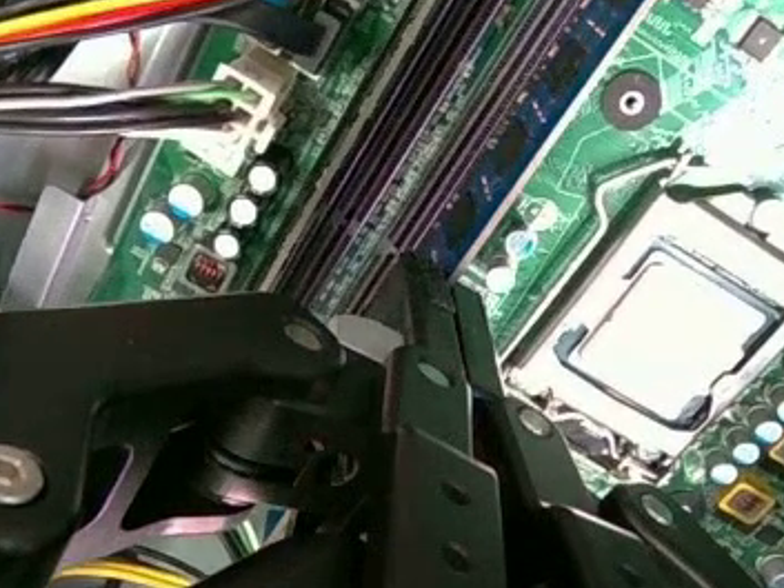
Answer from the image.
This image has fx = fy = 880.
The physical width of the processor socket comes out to 5.5 cm.
